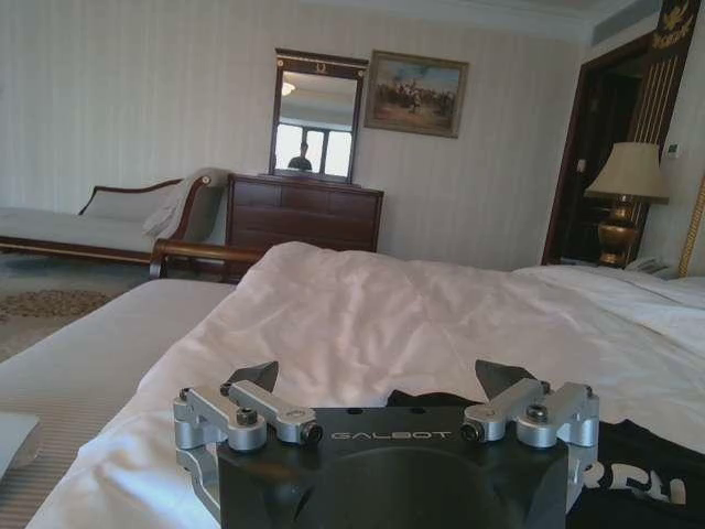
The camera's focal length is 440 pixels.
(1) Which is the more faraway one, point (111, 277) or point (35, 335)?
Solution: Point (111, 277).
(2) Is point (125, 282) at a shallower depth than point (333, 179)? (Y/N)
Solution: Y.
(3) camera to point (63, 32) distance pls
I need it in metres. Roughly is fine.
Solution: About 3.3 m.
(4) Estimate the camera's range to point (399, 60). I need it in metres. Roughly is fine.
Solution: About 3.5 m.
